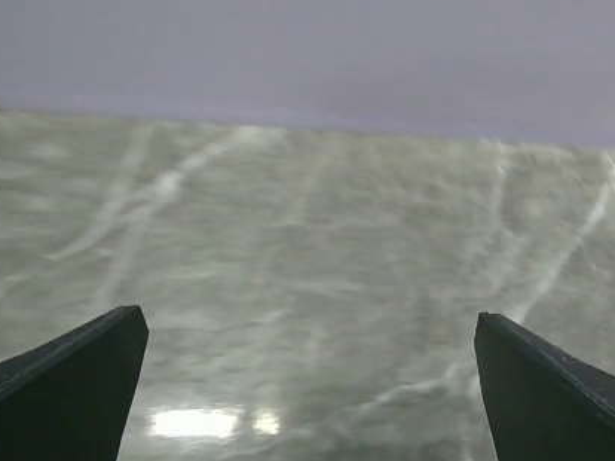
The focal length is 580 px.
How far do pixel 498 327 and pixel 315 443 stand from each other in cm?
20.9

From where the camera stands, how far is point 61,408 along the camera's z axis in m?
0.105

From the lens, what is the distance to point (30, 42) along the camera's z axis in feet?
1.091

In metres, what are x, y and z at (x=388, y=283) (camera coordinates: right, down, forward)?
(0.048, 0.031, 0.341)

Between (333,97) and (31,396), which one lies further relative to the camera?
(333,97)

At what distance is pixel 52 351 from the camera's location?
0.109 meters

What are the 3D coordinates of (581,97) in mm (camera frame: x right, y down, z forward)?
(160, -78, 335)

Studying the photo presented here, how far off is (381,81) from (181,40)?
0.370 feet

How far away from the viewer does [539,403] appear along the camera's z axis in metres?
0.102

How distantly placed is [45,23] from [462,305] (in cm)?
27.7

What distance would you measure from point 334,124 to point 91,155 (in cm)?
15.3

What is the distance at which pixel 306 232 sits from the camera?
1.150 ft

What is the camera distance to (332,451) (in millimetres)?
311

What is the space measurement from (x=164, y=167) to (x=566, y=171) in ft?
0.830

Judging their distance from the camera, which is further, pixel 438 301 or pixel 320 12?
pixel 438 301

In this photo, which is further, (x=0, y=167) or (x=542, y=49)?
(x=0, y=167)

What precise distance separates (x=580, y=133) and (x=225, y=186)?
229 mm

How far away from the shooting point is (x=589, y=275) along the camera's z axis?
34.3 centimetres

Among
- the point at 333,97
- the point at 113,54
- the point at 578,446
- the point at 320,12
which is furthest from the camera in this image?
the point at 333,97

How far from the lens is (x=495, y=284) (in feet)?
1.117

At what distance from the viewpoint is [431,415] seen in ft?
1.039

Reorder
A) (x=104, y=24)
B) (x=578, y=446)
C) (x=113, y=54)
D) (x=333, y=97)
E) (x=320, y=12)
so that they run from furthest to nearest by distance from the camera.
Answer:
(x=333, y=97)
(x=113, y=54)
(x=104, y=24)
(x=320, y=12)
(x=578, y=446)

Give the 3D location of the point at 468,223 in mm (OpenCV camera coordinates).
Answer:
(99, -4, 353)
